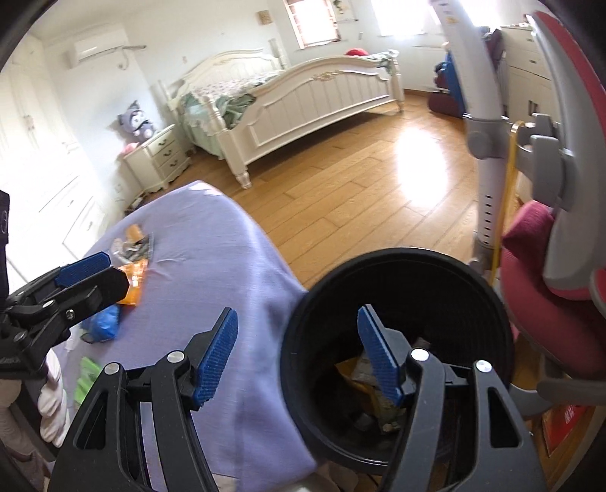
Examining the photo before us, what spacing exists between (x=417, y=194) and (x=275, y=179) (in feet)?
3.074

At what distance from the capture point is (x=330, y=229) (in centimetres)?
103.6

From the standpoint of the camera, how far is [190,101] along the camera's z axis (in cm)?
237.4

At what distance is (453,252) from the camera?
75.7 cm

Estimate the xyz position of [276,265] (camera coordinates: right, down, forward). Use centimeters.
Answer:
(-2.0, 1.2, 22.8)

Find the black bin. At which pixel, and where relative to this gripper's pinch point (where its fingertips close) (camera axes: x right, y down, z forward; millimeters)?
[402,261], offset (142, -25, 166)

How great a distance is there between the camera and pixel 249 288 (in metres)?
0.181

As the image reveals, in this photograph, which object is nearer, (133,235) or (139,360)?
(139,360)

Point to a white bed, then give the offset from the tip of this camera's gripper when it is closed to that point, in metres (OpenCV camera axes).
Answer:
(303, 102), offset (0.044, -1.157, 1.340)

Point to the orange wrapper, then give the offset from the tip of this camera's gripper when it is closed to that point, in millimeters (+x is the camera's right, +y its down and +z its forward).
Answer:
(133, 282), offset (-198, -1, 97)

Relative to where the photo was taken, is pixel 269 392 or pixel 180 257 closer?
pixel 269 392

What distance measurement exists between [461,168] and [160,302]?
155.5cm

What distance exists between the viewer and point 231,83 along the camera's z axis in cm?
249.3

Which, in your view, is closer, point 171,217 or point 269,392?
point 269,392

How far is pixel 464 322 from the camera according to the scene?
26.1 centimetres

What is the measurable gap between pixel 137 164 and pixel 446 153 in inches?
117.96

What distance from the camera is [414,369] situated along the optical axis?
0.068 metres

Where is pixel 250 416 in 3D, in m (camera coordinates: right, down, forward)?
(-0.031, 0.108, 0.124)

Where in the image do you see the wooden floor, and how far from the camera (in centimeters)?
(360, 182), 124.0 centimeters

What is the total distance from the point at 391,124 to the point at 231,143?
143.4cm

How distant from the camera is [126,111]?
5.935 ft
